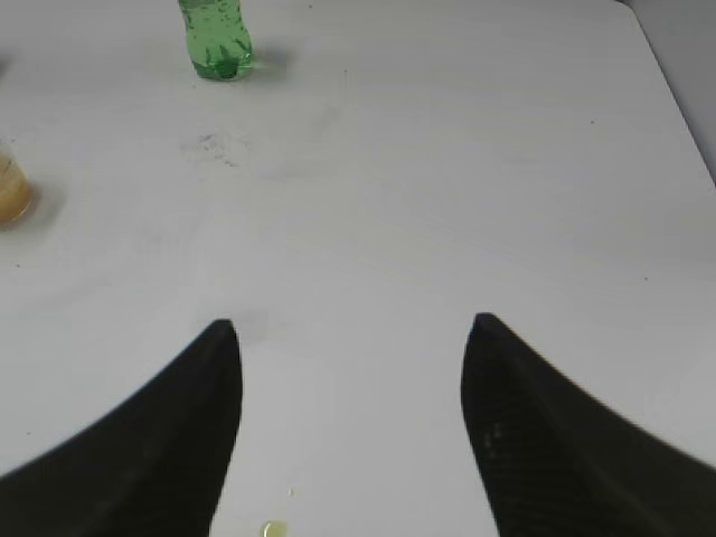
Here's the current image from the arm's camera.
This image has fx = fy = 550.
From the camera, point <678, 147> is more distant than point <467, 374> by 362 mm.
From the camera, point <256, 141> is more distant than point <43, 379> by 137 mm.
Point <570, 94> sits 526 mm from the camera.
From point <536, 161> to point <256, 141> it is 244 mm.
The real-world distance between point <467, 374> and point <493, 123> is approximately 420 mm.
